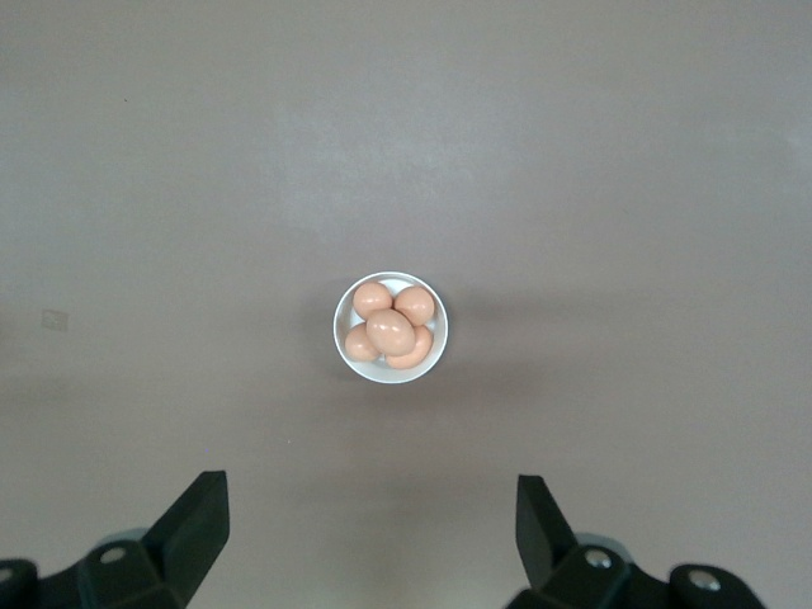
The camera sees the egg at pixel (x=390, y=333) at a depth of 489mm.
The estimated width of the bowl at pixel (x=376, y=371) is 120mm.
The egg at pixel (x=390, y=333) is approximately 47mm in width.
